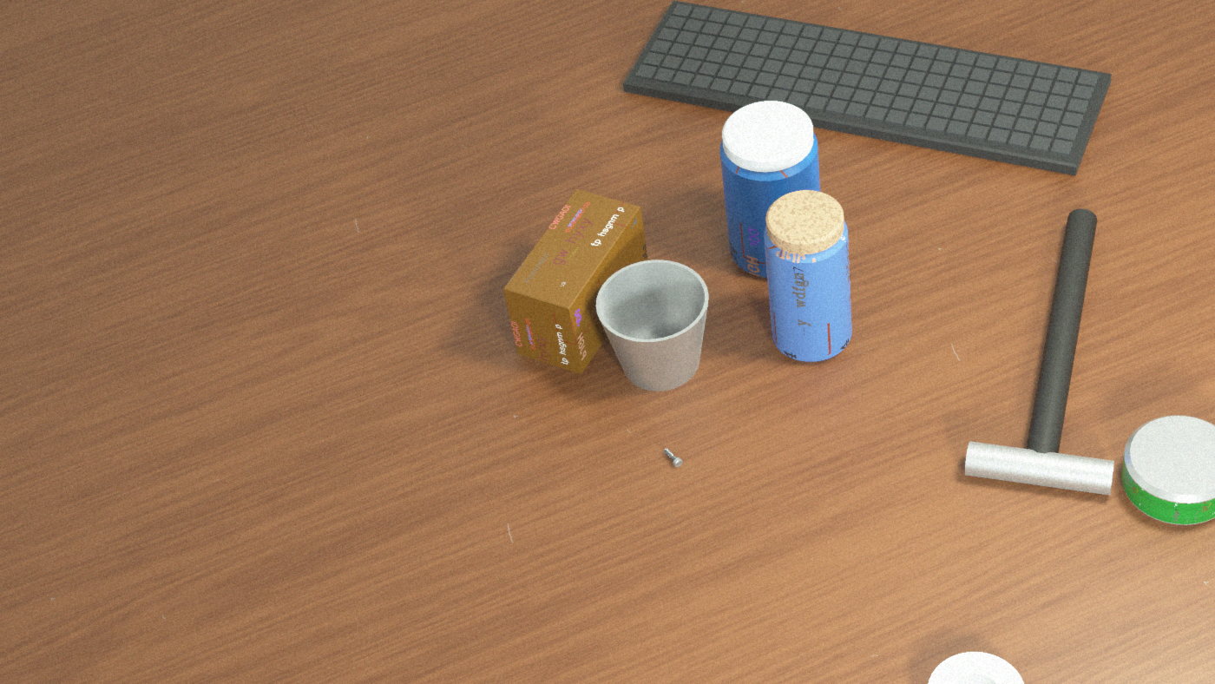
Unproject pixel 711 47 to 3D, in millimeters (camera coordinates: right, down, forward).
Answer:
(100, -283, 1945)

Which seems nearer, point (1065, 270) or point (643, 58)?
point (1065, 270)

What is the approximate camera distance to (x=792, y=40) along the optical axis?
76.11 inches

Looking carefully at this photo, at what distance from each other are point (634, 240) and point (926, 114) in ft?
1.043

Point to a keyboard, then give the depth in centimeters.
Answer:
(875,85), 187.6 centimeters

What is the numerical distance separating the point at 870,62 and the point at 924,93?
70mm

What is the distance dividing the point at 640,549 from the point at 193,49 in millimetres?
808

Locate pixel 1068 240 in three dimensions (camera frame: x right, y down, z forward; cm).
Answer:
(38.9, -8.6, 170.6)

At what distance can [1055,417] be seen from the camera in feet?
5.176

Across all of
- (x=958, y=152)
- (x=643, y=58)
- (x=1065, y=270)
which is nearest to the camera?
(x=1065, y=270)

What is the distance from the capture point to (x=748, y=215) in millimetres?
1693

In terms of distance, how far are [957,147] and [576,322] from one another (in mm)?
406

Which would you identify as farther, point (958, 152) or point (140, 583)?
point (958, 152)

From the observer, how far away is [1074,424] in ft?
5.255

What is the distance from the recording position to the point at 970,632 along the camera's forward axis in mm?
1482

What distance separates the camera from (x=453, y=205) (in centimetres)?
185.7

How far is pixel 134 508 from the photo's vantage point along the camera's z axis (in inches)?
65.20

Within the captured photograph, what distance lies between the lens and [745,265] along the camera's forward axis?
174.4 centimetres

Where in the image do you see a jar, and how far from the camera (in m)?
[808,275], 1.595 m
